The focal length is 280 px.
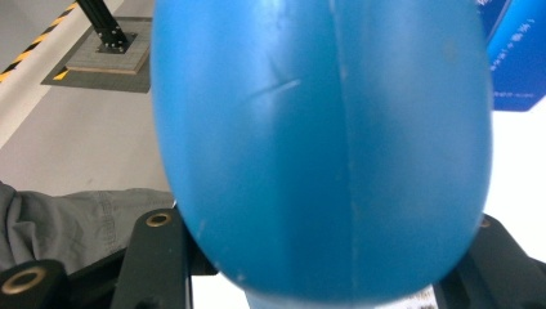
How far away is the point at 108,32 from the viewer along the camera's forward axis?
1348 mm

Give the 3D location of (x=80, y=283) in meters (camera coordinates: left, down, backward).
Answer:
(0.048, 0.033, -0.070)

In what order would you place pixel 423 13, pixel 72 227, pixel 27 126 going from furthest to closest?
1. pixel 27 126
2. pixel 72 227
3. pixel 423 13

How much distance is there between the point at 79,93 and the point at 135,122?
38.5cm

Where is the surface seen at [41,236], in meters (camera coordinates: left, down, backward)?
(0.299, 0.107, -0.360)

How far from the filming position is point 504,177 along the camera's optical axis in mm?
279

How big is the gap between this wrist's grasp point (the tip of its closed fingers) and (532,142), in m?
0.328

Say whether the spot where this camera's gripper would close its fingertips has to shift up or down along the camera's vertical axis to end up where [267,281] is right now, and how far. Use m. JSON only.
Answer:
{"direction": "down", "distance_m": 0.021}

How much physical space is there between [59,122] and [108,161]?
1.184ft

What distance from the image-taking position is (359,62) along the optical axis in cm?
4.8

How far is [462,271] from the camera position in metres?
0.065

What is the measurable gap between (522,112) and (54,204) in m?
0.610

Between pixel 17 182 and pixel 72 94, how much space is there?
46.0 cm

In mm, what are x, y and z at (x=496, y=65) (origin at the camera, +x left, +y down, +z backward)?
(-217, -87, -270)

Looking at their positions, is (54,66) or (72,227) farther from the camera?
(54,66)

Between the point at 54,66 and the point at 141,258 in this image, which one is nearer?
the point at 141,258

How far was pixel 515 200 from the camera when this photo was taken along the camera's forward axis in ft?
0.872

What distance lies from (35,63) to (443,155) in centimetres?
196.1

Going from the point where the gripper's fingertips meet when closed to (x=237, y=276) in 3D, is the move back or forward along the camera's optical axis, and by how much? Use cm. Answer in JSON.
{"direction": "back", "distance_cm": 5.0}

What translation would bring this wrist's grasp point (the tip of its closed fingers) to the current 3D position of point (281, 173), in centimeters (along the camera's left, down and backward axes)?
(0.7, -0.3, 6.0)

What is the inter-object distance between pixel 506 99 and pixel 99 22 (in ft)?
5.076

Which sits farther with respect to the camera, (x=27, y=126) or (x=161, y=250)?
(x=27, y=126)

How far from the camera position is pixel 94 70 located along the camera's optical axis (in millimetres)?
1377

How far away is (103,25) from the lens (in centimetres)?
130.6

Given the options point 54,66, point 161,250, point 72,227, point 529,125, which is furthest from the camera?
point 54,66

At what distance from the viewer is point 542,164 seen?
0.931ft

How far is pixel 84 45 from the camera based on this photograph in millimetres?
1472
